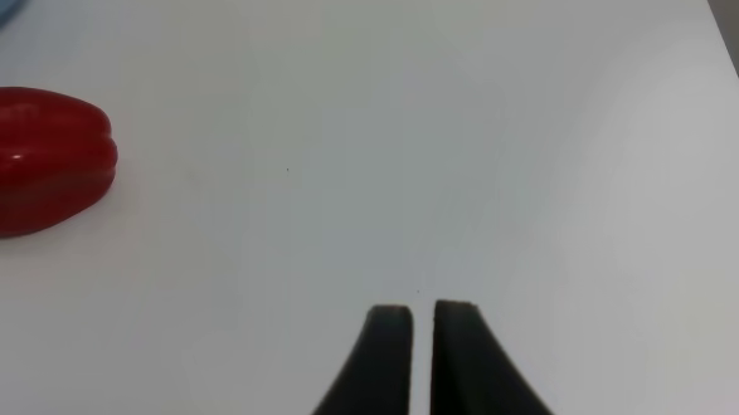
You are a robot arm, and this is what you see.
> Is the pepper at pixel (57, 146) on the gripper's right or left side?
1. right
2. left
2. left
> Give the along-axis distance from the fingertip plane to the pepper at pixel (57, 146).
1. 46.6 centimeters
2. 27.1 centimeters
2. 27.1 centimeters
